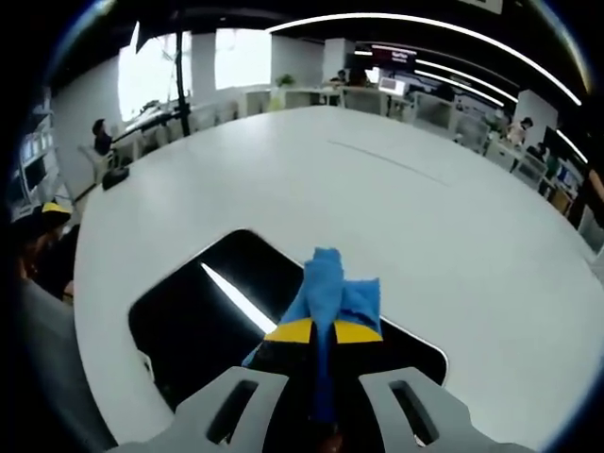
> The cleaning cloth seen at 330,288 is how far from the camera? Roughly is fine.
Approximately 5 inches.
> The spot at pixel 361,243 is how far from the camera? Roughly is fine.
Approximately 8 inches.
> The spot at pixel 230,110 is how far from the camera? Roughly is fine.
Approximately 157 inches.
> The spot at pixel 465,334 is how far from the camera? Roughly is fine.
Approximately 5 inches.
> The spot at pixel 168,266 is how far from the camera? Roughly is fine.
Approximately 6 inches.
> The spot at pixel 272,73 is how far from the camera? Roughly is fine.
Approximately 165 inches.
